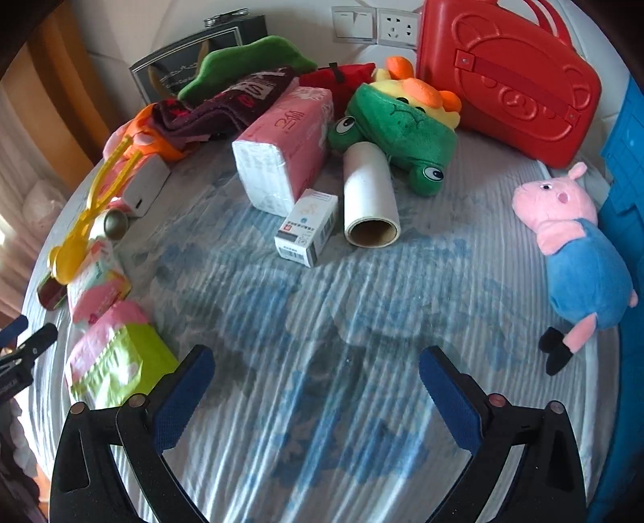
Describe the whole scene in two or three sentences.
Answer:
A surface covered with a striped, blue-patterned cloth holds a mix of toys and household items, mostly arranged around its far and side edges. They include plush toys, packages, a cardboard tube and a red case. Black jaws with blue pads reach in from the bottom, and a light switch and a socket are on the wall behind.
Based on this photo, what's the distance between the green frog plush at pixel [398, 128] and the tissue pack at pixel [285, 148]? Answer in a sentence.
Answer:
Between the green frog plush at pixel [398, 128] and the tissue pack at pixel [285, 148], the distance is 4.2 inches.
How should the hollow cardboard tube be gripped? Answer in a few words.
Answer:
Gently around its sides, without crushing it.
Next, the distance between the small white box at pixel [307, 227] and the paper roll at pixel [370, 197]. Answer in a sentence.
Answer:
Taking depth into account, the small white box at pixel [307, 227] and the paper roll at pixel [370, 197] are 2.2 inches apart.
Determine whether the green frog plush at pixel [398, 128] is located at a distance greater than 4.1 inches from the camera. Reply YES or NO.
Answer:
YES
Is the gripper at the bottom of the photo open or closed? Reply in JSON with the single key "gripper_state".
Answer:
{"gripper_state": "open"}
